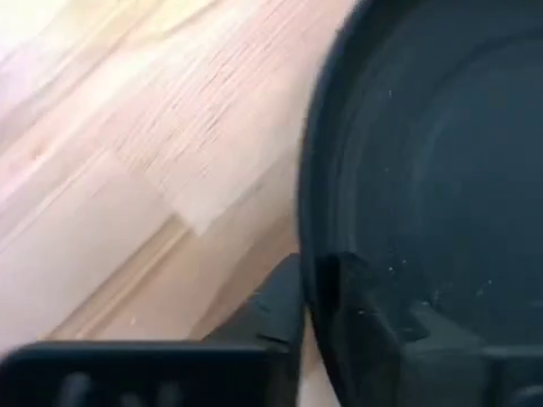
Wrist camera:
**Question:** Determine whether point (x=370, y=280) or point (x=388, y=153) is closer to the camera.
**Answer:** point (x=370, y=280)

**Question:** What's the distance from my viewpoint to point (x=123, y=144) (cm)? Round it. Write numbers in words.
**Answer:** twelve centimetres

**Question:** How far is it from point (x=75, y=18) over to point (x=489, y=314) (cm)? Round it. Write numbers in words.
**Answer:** seventeen centimetres

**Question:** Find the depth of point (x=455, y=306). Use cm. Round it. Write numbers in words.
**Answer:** eleven centimetres

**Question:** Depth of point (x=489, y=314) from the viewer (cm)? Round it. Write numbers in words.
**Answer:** eleven centimetres

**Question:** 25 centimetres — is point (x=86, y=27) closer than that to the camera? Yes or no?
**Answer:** yes

